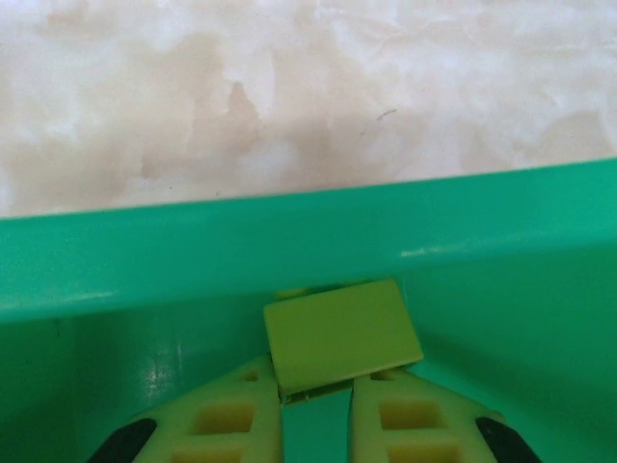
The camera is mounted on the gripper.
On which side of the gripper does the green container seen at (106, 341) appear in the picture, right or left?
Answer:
left
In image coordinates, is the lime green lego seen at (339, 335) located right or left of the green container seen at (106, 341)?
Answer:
right
